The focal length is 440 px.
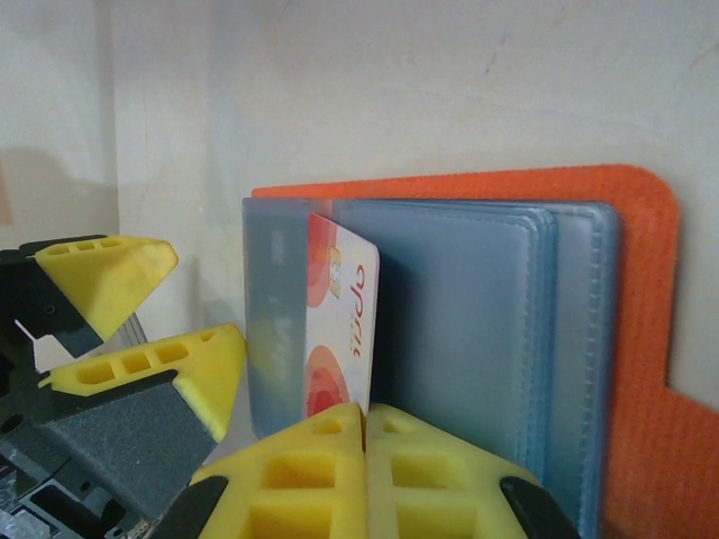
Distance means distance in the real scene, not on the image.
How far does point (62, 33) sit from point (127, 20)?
171 millimetres

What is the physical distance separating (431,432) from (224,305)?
16.3cm

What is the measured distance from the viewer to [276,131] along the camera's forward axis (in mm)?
155

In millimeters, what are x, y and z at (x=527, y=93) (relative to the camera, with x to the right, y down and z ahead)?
(29, -30, 74)

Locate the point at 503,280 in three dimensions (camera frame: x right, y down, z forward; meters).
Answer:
(0.024, 0.002, 0.072)

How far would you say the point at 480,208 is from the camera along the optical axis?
0.077 m

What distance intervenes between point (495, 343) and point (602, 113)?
3.9 centimetres

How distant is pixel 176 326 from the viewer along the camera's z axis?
0.314 meters

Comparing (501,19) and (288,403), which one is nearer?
(501,19)

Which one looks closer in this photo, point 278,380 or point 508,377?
point 508,377

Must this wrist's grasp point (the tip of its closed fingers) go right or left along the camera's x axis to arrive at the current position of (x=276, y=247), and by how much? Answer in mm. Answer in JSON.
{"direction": "left", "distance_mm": 27}

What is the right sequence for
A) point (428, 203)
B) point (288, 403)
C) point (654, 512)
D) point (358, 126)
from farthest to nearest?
point (288, 403) > point (358, 126) > point (428, 203) > point (654, 512)

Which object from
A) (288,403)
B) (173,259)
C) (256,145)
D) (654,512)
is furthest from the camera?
(173,259)

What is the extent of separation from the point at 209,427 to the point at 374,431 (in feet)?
0.300

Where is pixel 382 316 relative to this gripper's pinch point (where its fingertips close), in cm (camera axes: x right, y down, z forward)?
(0.4, -2.3, 0.6)

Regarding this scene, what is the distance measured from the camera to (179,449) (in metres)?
0.144

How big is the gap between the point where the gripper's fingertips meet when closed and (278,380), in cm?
6.3

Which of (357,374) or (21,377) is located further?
(21,377)

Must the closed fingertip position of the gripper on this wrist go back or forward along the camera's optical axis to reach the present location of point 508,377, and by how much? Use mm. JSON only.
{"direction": "back", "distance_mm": 22}

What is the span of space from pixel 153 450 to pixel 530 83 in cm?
14.4

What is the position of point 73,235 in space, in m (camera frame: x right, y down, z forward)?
(-0.369, -0.045, 0.569)

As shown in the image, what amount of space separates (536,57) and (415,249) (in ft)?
0.130

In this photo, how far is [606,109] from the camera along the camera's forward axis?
0.208 ft

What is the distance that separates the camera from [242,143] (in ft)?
0.602

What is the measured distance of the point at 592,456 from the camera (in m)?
0.065

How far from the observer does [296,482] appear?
0.242 feet

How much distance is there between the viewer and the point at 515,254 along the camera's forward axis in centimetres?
7.0
